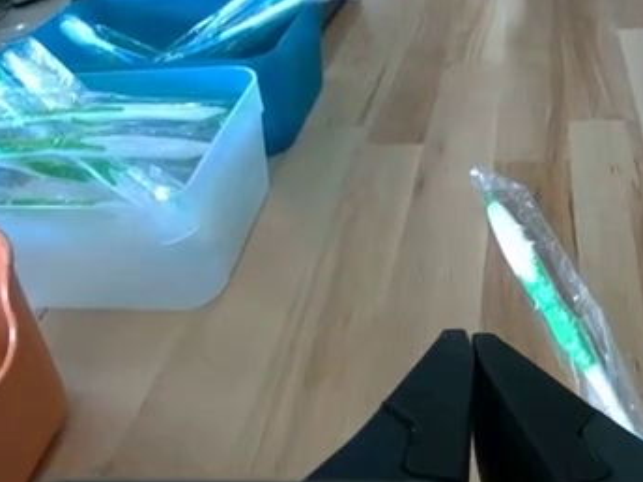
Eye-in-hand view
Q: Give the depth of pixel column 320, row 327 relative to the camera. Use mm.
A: Pixel column 320, row 327 sits about 280 mm away.
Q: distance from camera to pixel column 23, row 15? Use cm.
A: About 380.9 cm.
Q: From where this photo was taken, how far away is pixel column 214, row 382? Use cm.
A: That's 26.8 cm.
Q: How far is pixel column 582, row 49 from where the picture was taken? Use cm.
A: Looks like 45.3 cm.
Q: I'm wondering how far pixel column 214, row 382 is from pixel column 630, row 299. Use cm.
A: They're about 18.8 cm apart.
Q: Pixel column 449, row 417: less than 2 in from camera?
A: no
